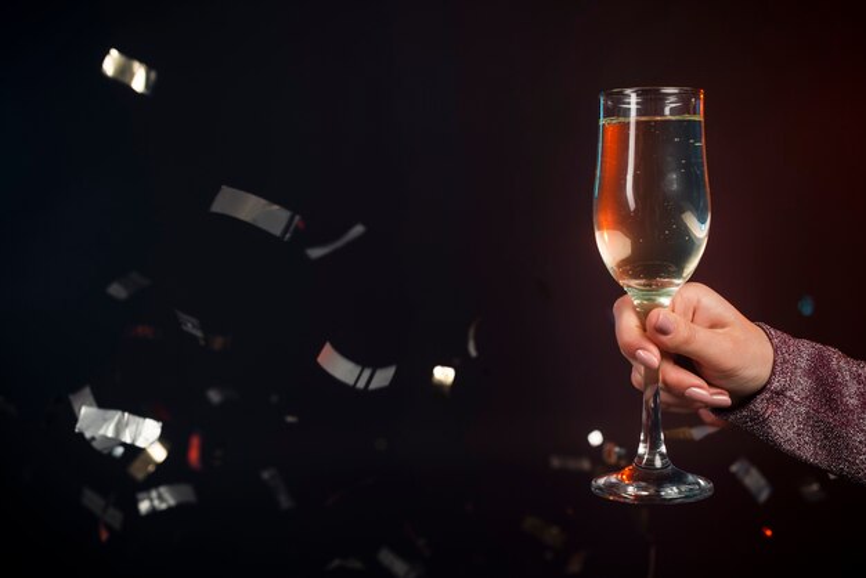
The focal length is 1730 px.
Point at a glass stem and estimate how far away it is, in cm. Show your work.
Position in the image: (650, 416)
Opposite edges: (645, 303), (653, 469)
Size in pixels = sqrt((653 - 645)**2 + (469 - 303)**2) = 166 px
Real size ~ 8.6 cm
Depth = focal length * real size / size in pixels = 1730 * 8.6 / 166 = 89.6 cm
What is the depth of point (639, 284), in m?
0.878
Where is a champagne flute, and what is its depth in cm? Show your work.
Position in the image: (650, 245)
Opposite edges: (650, 87), (650, 502)
Size in pixels = 502 - 87 = 415 px
Real size ~ 20.7 cm
Depth = focal length * real size / size in pixels = 1730 * 20.7 / 415 = 86.3 cm
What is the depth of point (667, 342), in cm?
89.3
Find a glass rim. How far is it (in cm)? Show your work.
Position in the image: (653, 90)
Opposite edges: (601, 91), (703, 90)
Size in pixels = sqrt((703 - 601)**2 + (91 - 90)**2) = 102 px
Real size ~ 5.1 cm
Depth = focal length * real size / size in pixels = 1730 * 5.1 / 102 = 86.5 cm
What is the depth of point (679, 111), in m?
0.856
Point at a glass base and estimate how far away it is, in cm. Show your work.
Position in the image: (652, 486)
Opposite edges: (592, 484), (711, 487)
Size in pixels = sqrt((711 - 592)**2 + (487 - 484)**2) = 119 px
Real size ~ 6.0 cm
Depth = focal length * real size / size in pixels = 1730 * 6.0 / 119 = 87.2 cm
